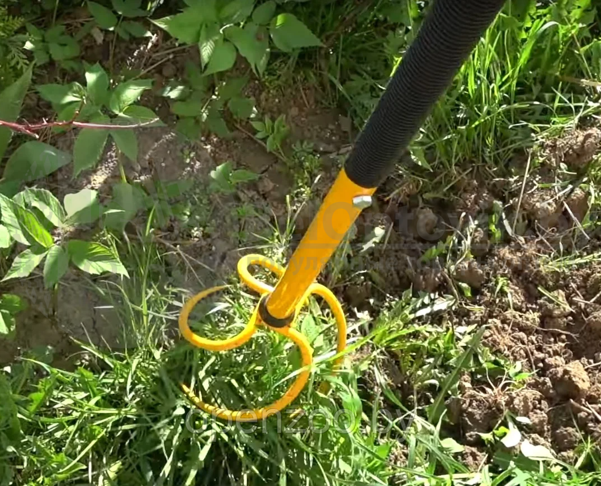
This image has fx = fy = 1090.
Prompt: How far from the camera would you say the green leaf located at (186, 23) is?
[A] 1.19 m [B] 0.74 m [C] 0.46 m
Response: A

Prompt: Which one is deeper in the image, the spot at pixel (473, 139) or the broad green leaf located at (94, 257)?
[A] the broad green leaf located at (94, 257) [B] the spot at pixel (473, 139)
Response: B

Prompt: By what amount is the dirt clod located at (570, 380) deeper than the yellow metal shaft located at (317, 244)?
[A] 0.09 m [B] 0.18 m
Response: B

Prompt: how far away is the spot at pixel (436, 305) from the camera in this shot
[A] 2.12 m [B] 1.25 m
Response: B

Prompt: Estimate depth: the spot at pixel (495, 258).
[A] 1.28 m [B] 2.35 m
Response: A

